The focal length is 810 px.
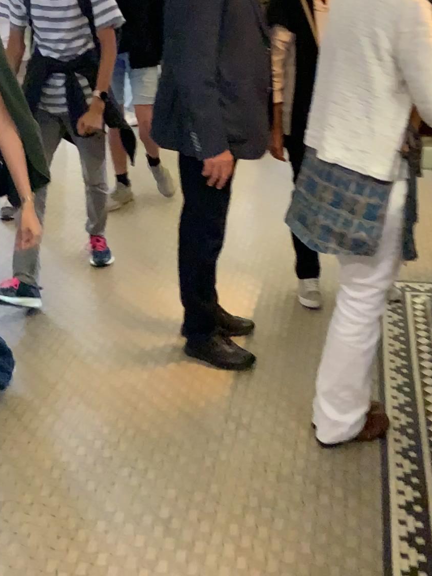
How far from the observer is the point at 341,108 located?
2110mm

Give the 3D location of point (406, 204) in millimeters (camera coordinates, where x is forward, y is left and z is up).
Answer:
(2182, -520, 228)

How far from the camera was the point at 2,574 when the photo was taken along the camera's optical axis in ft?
6.90

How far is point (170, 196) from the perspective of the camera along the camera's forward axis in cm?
465

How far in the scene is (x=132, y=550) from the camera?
2169mm

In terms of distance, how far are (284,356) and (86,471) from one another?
952mm

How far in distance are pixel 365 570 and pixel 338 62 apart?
131cm

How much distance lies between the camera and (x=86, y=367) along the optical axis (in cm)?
303

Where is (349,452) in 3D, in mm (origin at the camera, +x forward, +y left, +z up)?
(2559, -418, -511)

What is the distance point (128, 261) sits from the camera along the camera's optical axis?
12.9 ft

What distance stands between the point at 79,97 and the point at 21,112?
1183 mm

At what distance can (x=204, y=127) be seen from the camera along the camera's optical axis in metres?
2.53

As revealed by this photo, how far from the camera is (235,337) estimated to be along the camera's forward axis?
320 cm

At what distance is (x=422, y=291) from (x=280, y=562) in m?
1.74

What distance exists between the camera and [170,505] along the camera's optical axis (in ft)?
7.66

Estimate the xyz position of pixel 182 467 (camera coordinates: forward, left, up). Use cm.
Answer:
(249, 10, -54)

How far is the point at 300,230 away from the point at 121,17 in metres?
1.63
